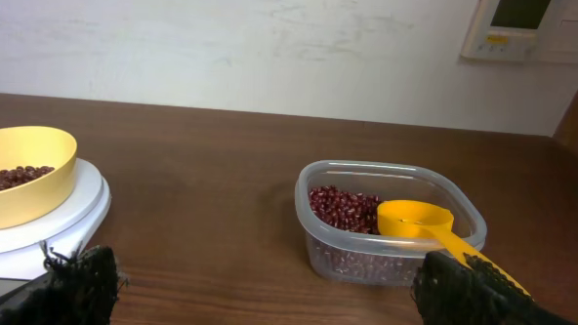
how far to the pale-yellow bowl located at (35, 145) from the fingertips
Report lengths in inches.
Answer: Approx. 13.7 in.
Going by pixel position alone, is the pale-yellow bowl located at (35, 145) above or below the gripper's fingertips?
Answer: Above.
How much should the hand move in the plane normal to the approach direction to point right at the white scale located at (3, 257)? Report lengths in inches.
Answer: 8.9 in to the left, 4.8 in down.
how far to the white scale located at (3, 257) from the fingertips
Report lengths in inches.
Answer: Approx. 11.3 in.
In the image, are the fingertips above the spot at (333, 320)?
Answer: Yes.
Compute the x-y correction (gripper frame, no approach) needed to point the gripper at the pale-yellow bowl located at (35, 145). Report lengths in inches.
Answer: 9.9 in to the left, 2.5 in down.
